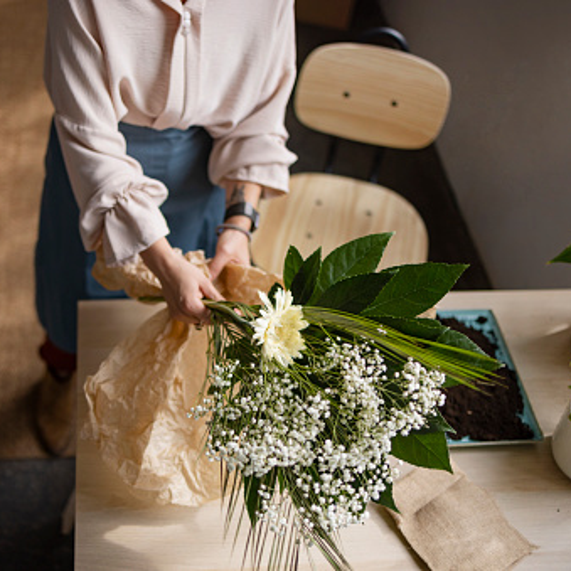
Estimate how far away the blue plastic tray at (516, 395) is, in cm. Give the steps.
Edges: (490, 309), (490, 445)
True span ~ 25.8 cm
Apparent span = 445 - 309 = 136 px
Focal length ~ 700 px
Depth = focal length * true span / apparent span = 700 * 25.8 / 136 = 132.8 cm
